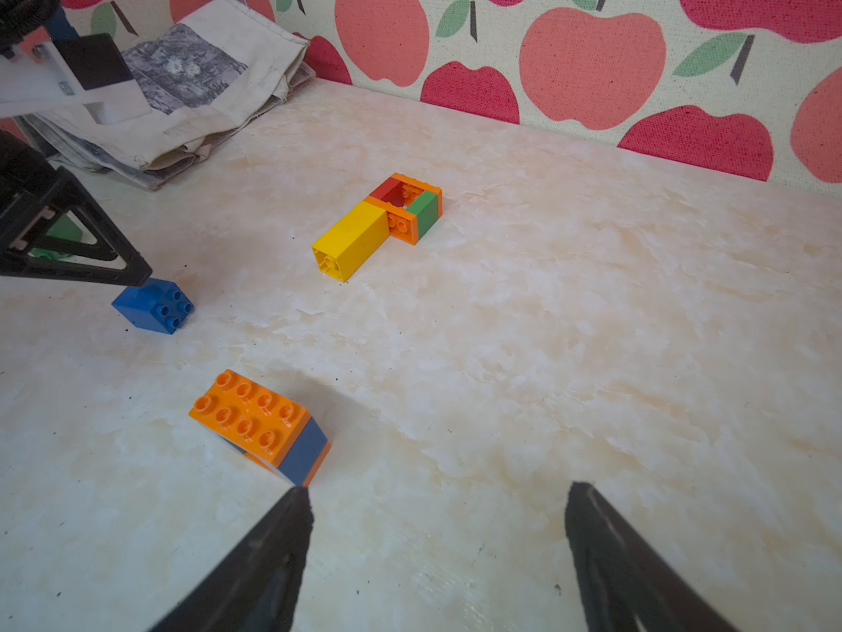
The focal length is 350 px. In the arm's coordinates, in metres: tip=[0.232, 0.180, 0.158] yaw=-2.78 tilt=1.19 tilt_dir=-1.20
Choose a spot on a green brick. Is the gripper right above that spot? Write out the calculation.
Green brick: at (59, 236)
Spot straight below the gripper: (443, 579)
Offset right in the picture ≈ -0.211 m
Offset up in the picture ≈ 0.128 m
Picture right, in the arm's axes = (cos(yaw), sin(yaw)) = (cos(-2.78), sin(-2.78)) = (-0.935, -0.354)
Picture up, in the arm's axes = (-sin(yaw), cos(yaw)) = (0.354, -0.935)
Move = offset right · picture right + offset up · picture up = -0.211 · (-0.935, -0.354) + 0.128 · (0.354, -0.935) = (0.243, -0.045) m
Goal = tip + move = (0.232, 0.180) + (0.243, -0.045) = (0.475, 0.135) m
Distance to move = √(0.243² + (-0.045)²) = 0.247 m
Lined up (within 0.02 m)? 0.247 ≥ 0.02, so no
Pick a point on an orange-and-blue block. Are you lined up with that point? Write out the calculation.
Orange-and-blue block: at (256, 417)
Spot straight below the gripper: (443, 579)
Offset right in the picture ≈ -0.109 m
Offset up in the picture ≈ 0.064 m
Picture right, in the arm's axes = (cos(yaw), sin(yaw)) = (cos(-2.78), sin(-2.78)) = (-0.935, -0.354)
Picture up, in the arm's axes = (-sin(yaw), cos(yaw)) = (0.354, -0.935)
Move = offset right · picture right + offset up · picture up = -0.109 · (-0.935, -0.354) + 0.064 · (0.354, -0.935) = (0.125, -0.021) m
Goal = tip + move = (0.232, 0.180) + (0.125, -0.021) = (0.357, 0.159) m
Distance to move = √(0.125² + (-0.021)²) = 0.127 m
Lined up (within 0.02 m)? 0.127 ≥ 0.02, so no
